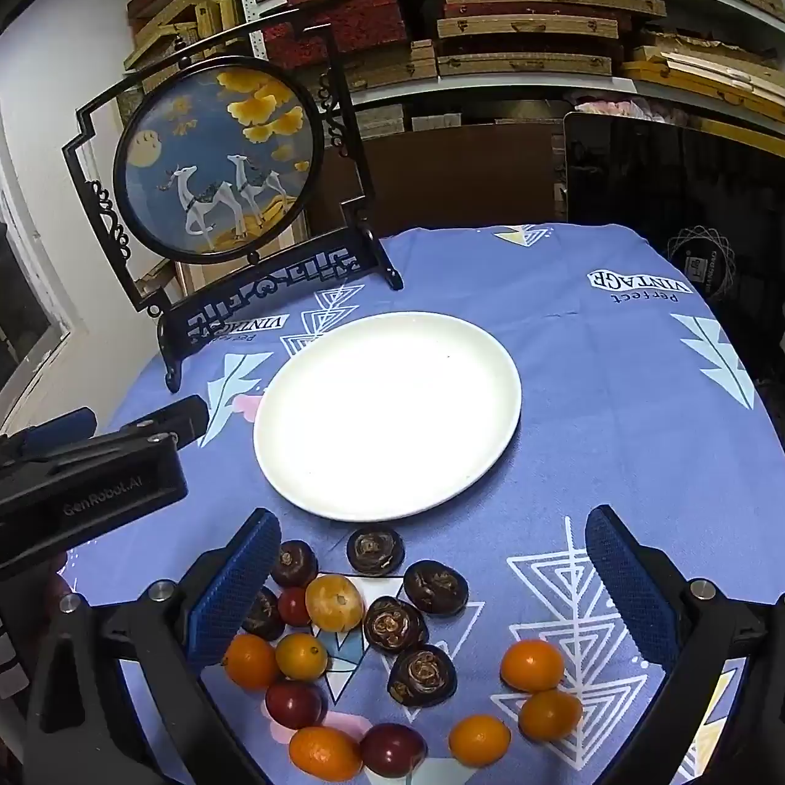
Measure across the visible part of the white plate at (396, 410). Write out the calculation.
True size ≈ 25.0 cm
Edge pixels: (261, 468), (514, 363)
Size in pixels = √((514 − 261)² + (468 − 363)²) = 274 px
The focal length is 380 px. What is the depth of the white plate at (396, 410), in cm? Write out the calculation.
Distance from the camera = focal length × true size / size in pixels = 380 × 25.0 / 274 = 34.7 cm
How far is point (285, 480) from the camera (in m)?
0.304
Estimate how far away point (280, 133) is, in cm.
38.3
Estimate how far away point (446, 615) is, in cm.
22.5
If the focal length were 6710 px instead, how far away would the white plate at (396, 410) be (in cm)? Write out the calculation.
Distance from the camera = focal length × true size / size in pixels = 6710 × 25.0 / 274 = 612.2 cm
